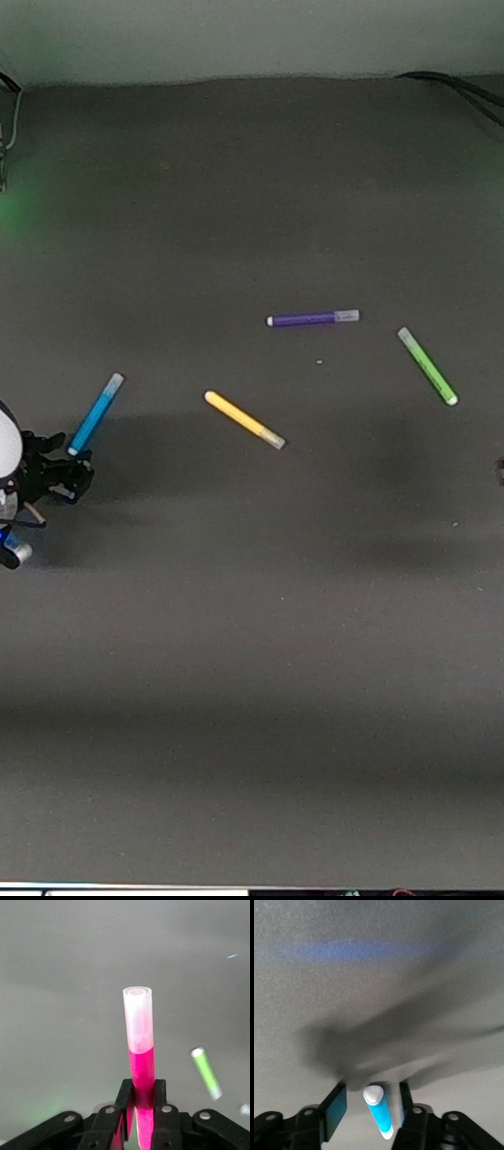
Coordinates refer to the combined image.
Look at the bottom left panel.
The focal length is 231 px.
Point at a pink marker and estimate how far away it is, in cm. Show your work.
Location: (140, 1061)
Endpoints: (130, 1070), (154, 1068)
Size in the image = sqrt((154 - 130)^2 + (1070 - 1068)^2) = 24 px
True size ≈ 1.4 cm
Depth = focal length * true size / size in the image = 231 * 1.4 / 24 = 13.5 cm
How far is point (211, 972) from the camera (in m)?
0.316
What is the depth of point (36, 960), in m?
0.347
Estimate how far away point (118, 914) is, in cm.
29.0
